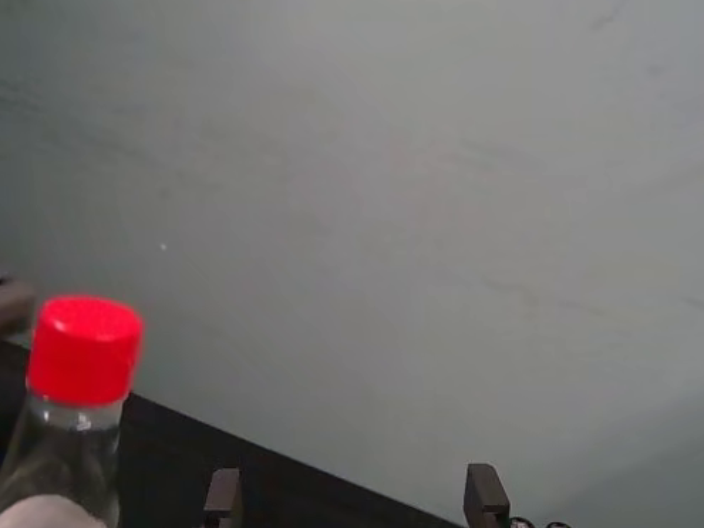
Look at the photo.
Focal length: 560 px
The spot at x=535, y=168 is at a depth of 0.642 m.
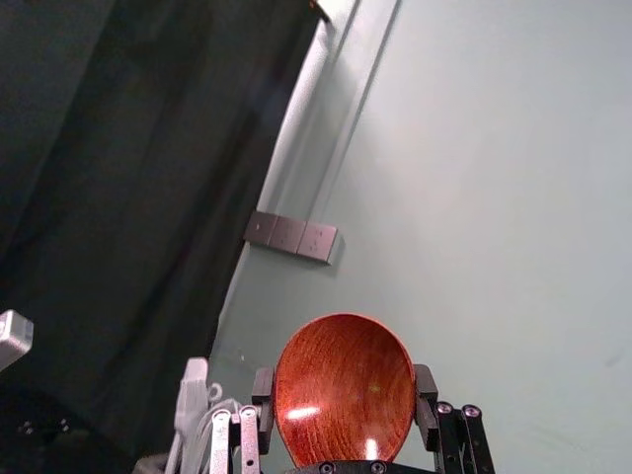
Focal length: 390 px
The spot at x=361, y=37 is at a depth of 1.143 m.
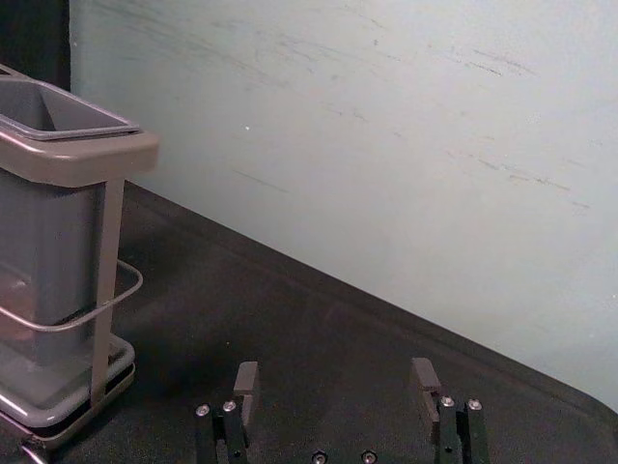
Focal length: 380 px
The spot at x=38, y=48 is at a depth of 0.704 m.
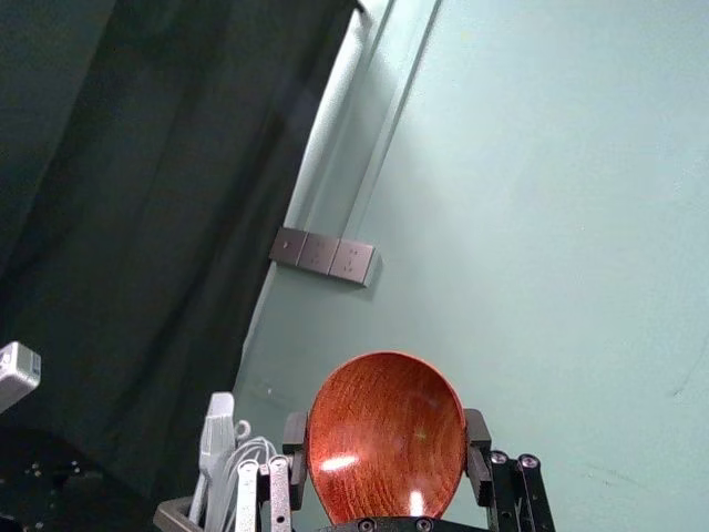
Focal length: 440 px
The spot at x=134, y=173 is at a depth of 0.821 m.
